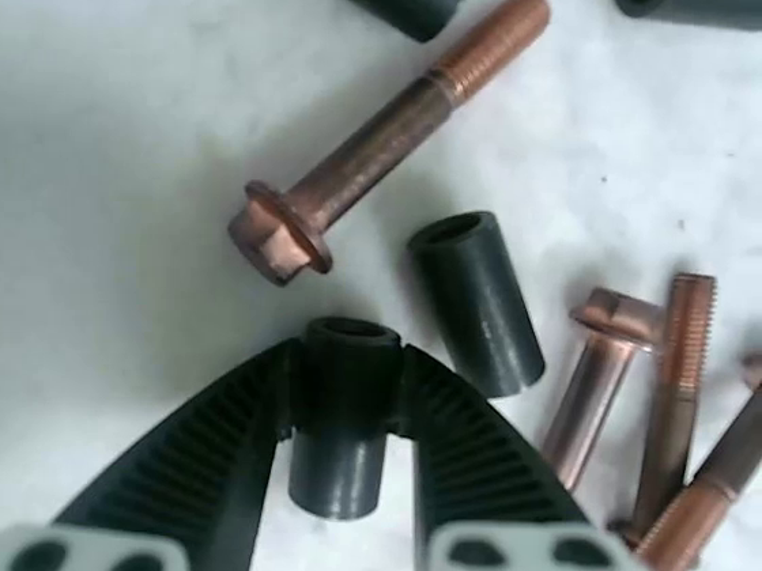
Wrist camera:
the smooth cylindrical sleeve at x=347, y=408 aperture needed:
1.9 cm
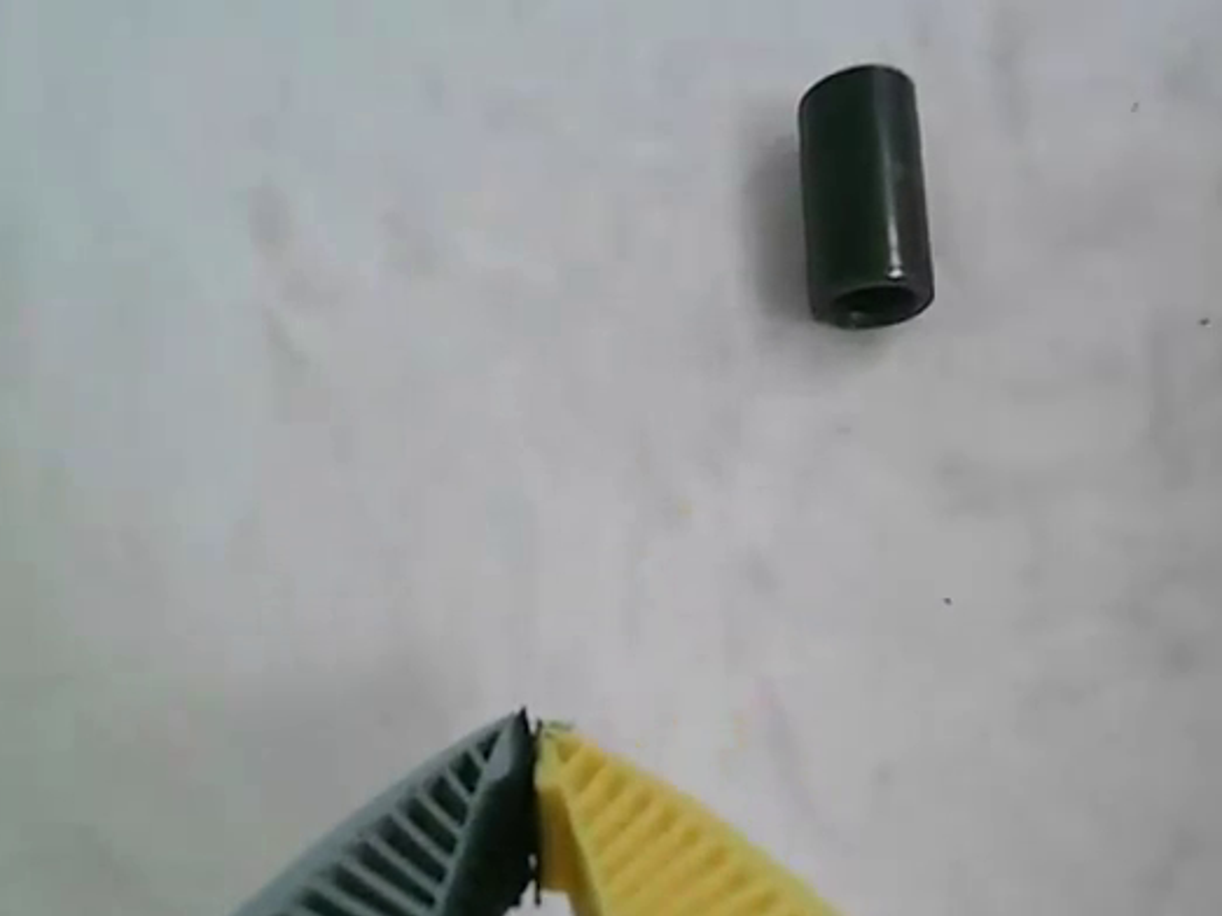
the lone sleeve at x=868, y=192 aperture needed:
1.9 cm
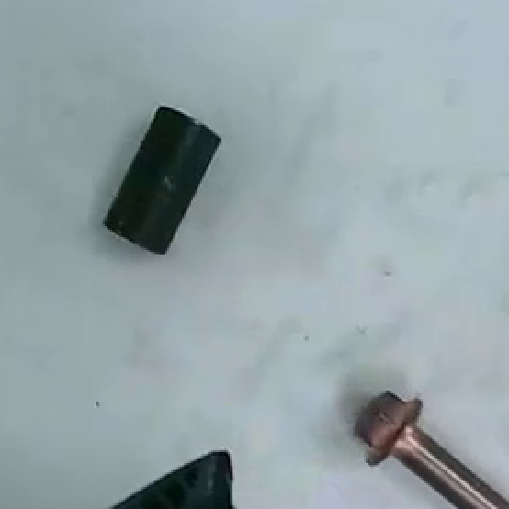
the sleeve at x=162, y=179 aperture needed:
1.9 cm
